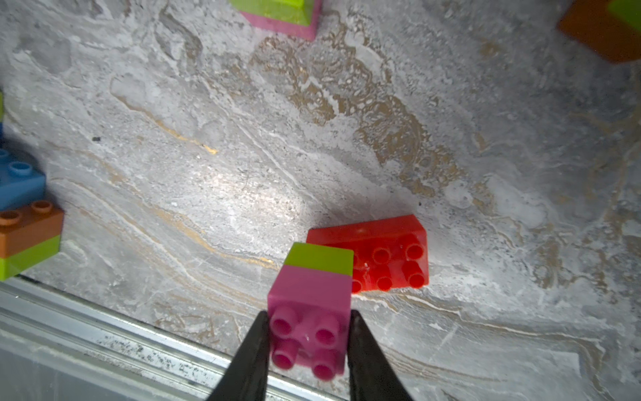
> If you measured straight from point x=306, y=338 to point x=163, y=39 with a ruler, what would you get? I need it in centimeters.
14.8 cm.
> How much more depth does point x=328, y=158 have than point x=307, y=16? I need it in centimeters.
3.9 cm.
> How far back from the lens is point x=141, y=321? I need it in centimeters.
18.4 cm.
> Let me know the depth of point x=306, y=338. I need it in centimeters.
8.3 cm.
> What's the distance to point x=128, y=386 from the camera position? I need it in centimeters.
20.6 cm.
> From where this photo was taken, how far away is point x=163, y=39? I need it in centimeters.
11.5 cm.
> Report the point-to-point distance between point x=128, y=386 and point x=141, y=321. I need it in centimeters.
7.7 cm.
